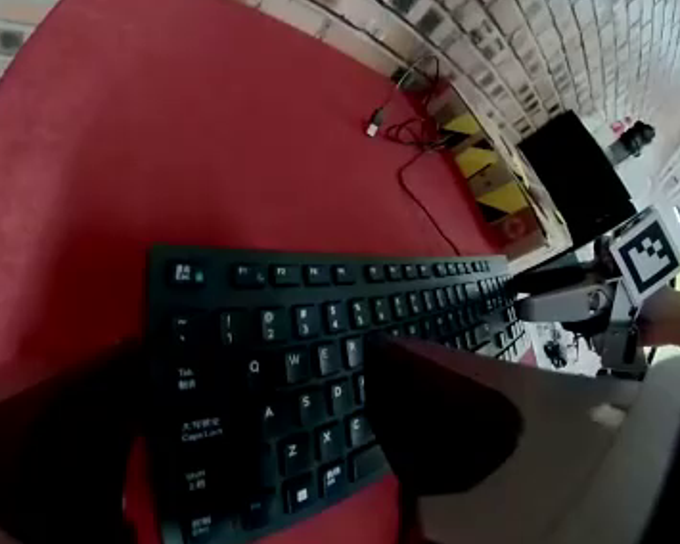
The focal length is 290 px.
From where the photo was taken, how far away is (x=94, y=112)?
10.6 cm

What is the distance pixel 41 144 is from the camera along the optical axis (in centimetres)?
8.2

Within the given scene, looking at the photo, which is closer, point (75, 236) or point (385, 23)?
point (75, 236)

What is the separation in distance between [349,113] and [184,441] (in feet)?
1.09

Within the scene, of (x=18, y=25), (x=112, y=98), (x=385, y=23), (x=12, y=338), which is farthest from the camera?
(x=385, y=23)

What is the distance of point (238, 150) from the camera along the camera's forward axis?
17.2cm

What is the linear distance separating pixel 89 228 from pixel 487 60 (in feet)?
2.48

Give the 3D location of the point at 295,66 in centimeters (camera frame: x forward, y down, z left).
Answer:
(27.6, -23.2, 3.9)

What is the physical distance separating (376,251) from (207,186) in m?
0.14

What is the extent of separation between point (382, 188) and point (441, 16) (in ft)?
1.29

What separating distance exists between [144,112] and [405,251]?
0.23m

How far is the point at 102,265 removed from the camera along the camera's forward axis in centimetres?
9.7

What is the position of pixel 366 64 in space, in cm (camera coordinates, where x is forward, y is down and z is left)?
(45.2, -36.7, -6.9)

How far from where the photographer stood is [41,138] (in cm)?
8.2

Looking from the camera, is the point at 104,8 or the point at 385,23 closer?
the point at 104,8

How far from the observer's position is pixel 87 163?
9.9cm

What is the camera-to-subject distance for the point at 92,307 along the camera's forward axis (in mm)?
90

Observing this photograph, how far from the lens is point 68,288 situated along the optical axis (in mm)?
84

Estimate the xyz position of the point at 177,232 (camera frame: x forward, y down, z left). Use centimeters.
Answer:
(12.6, -1.7, 7.9)

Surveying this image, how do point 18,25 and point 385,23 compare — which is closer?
point 18,25

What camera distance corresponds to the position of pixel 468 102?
0.55 m

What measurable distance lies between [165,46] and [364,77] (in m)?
0.34

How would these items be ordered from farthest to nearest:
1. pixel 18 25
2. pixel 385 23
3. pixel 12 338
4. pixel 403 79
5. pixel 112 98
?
pixel 403 79, pixel 385 23, pixel 18 25, pixel 112 98, pixel 12 338
